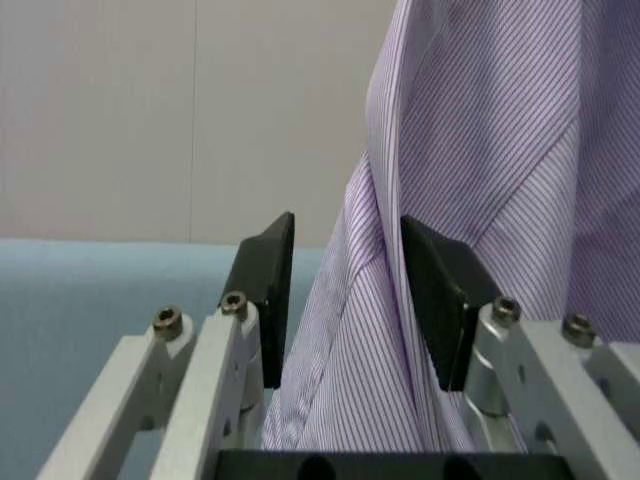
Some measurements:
What distance separates the spot at pixel (179,255) from the camera?
A. 49 centimeters
B. 23 centimeters
C. 11 centimeters
-> A
Say whether the spot at pixel (21,141) sits closer to the lens than the spot at pixel (37,348) does.
A. No
B. Yes
-> A
Please tell me the depth of the spot at pixel (297,289) as seen from the camera.
A. 54 centimeters
B. 103 centimeters
-> A
Say how far the spot at pixel (211,281) is from the spot at pixel (297,289).
A. 7 centimeters
B. 10 centimeters
C. 20 centimeters
D. 14 centimeters
-> D
